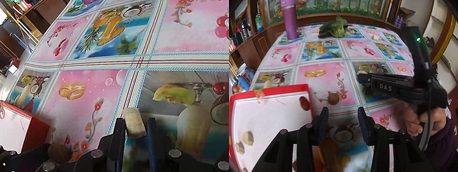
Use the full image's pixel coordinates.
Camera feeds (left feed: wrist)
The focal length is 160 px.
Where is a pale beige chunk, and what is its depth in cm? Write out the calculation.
Location: (134, 122)
Opposite edges: (129, 107), (138, 138)
Apparent size = √((138 − 129)² + (138 − 107)²) = 32 px
True size ≈ 2.5 cm
Distance = focal length × true size / apparent size = 160 × 2.5 / 32 = 12.5 cm
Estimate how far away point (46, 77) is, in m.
0.25
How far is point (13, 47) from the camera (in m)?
2.72
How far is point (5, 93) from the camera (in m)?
2.27
